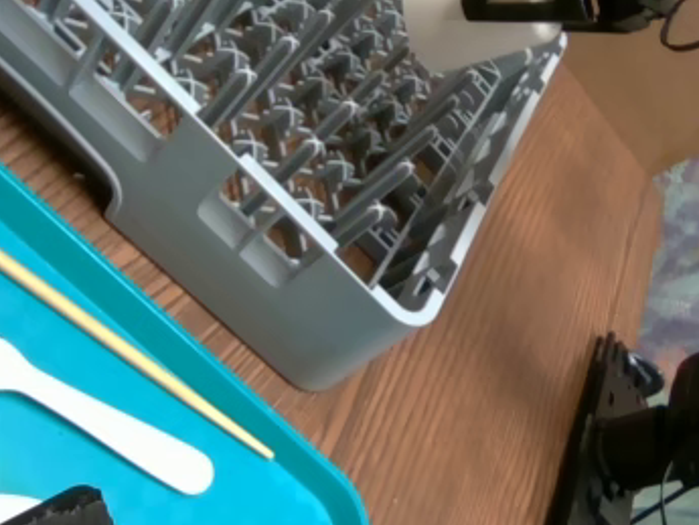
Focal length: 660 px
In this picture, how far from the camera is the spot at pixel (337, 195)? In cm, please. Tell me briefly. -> I'd estimate 50.0 cm.
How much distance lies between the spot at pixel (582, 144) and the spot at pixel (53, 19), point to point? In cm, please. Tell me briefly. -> About 67.7 cm.
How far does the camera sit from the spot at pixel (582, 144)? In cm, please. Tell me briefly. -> Around 84.7 cm.
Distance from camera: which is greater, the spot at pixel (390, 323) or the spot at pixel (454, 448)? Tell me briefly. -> My answer is the spot at pixel (454, 448).
